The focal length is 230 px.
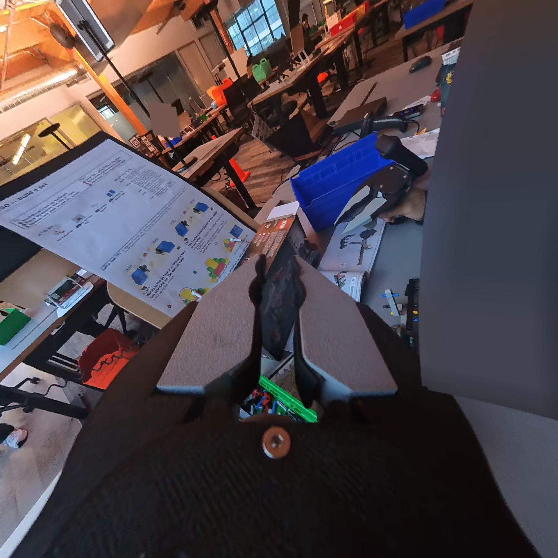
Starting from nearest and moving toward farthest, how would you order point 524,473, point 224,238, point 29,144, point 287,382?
point 524,473 < point 287,382 < point 224,238 < point 29,144

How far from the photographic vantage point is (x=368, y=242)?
54.7 centimetres

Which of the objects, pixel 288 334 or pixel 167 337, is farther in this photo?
pixel 288 334

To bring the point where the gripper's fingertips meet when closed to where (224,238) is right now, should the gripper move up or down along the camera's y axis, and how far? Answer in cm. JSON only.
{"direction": "up", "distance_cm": 8.1}

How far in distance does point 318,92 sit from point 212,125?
2.216 meters

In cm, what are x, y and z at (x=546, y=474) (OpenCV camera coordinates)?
(26.7, 19.5, 23.3)

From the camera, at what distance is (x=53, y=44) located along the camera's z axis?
4.672 m

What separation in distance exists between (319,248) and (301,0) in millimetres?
7169

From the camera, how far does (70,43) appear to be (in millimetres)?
4389

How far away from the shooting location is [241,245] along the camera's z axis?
1.862 feet

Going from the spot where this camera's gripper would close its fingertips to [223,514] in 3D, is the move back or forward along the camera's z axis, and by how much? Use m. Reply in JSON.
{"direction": "back", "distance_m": 0.112}

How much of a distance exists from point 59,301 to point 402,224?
6.067 feet

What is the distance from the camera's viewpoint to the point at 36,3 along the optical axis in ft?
11.948

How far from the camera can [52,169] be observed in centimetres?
46.1

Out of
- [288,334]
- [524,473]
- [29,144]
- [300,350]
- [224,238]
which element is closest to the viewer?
[300,350]

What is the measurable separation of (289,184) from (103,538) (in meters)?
1.021

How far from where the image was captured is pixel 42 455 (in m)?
1.688

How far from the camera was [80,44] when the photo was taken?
4.498 meters

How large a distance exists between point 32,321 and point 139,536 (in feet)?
6.764

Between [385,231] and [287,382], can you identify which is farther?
[385,231]

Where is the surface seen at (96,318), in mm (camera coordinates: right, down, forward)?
(-1601, 343, 2052)

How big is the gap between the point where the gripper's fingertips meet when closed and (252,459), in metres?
0.117

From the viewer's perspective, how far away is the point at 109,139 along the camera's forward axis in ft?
1.758

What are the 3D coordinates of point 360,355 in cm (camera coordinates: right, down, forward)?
(2.5, 2.4, 7.3)

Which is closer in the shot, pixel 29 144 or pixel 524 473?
pixel 524 473

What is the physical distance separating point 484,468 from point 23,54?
328.78 inches

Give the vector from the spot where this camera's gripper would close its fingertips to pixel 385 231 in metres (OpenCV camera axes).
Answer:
(0.250, -0.096, 0.398)
